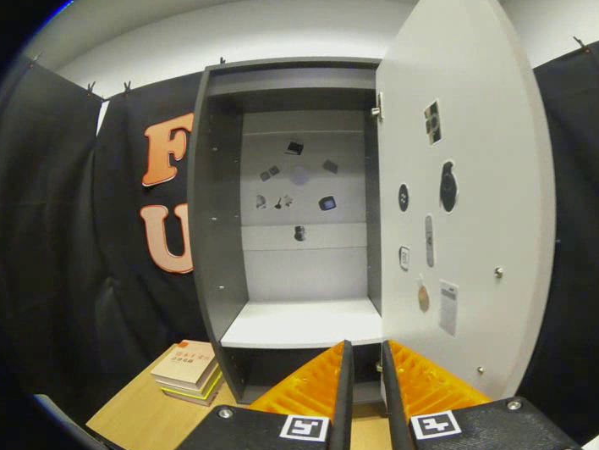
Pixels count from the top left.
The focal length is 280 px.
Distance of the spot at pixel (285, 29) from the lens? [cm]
approximately 100.1 centimeters

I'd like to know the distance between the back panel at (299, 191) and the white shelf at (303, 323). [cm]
approximately 38.3 centimeters

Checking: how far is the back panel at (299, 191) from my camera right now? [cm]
approximately 73.8 centimeters

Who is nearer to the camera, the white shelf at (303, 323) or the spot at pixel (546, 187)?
the spot at pixel (546, 187)

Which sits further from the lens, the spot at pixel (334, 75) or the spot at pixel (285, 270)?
the spot at pixel (285, 270)

